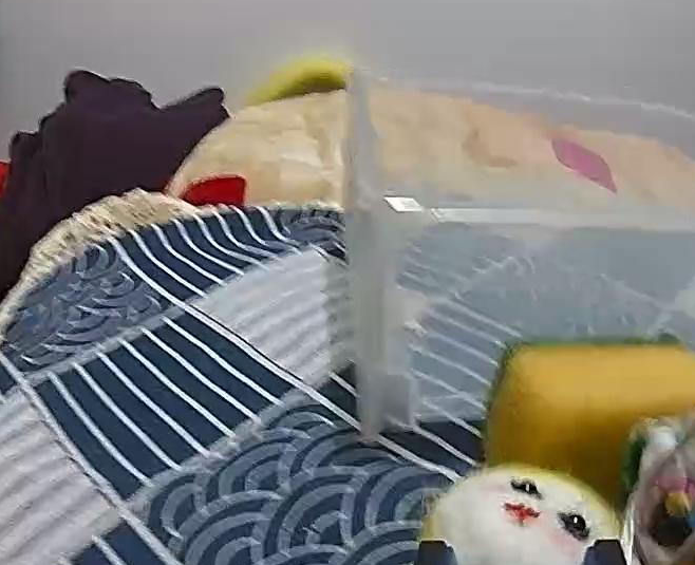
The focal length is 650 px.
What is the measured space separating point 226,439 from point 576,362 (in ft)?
0.347

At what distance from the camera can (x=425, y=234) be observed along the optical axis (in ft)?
0.520

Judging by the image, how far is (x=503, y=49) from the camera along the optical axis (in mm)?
1493

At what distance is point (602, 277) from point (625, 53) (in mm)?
1563

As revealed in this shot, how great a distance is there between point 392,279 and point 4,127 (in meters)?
1.718

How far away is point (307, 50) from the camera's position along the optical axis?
1.495 metres

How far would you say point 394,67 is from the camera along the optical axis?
1517 millimetres

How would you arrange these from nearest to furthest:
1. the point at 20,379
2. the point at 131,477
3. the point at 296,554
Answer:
the point at 296,554, the point at 131,477, the point at 20,379

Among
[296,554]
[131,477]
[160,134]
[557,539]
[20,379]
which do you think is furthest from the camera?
[160,134]

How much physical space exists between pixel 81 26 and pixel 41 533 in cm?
157.7

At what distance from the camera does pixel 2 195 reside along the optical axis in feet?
2.284

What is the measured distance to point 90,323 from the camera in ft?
0.814

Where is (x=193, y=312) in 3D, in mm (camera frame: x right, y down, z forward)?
(-61, 10, 254)

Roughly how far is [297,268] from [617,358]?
0.154 metres

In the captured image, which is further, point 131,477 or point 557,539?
point 131,477

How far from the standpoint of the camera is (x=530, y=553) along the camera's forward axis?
9.9 centimetres

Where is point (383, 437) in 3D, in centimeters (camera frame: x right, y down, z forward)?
(1.0, 4.6, 19.2)

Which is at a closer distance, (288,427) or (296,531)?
(296,531)

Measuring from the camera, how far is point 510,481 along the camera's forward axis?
0.114 metres

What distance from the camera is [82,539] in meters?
0.160

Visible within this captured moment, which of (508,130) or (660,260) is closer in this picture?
(660,260)

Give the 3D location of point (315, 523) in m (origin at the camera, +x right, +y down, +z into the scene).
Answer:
(-0.010, 0.063, 0.165)

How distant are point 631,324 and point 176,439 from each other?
142mm
